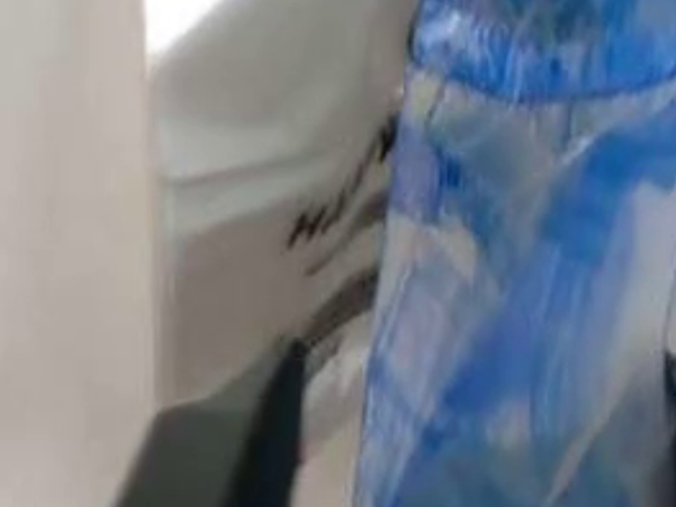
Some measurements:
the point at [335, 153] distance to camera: 30.6 centimetres
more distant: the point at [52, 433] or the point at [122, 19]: The point at [52, 433]
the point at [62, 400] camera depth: 38.6 centimetres
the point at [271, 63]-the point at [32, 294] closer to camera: The point at [271, 63]
